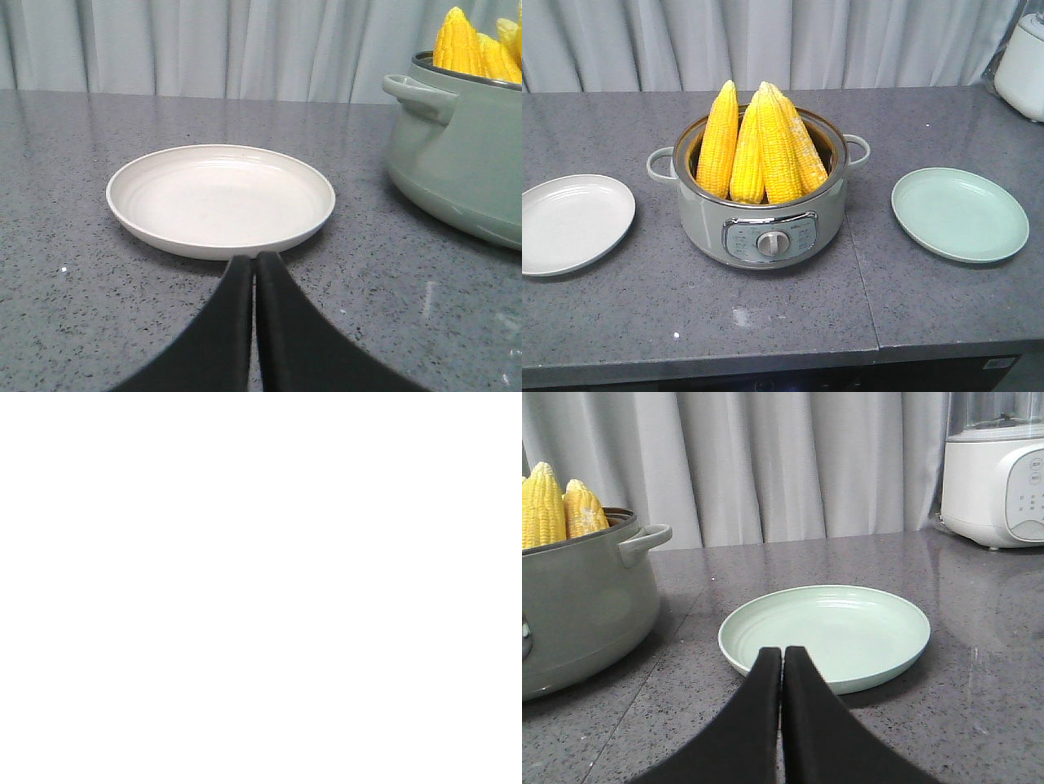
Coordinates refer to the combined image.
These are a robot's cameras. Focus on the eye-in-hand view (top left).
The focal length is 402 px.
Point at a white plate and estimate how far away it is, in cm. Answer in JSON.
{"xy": [221, 197], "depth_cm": 38.2}
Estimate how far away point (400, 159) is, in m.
0.38
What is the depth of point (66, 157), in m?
0.47
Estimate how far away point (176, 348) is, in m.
0.07
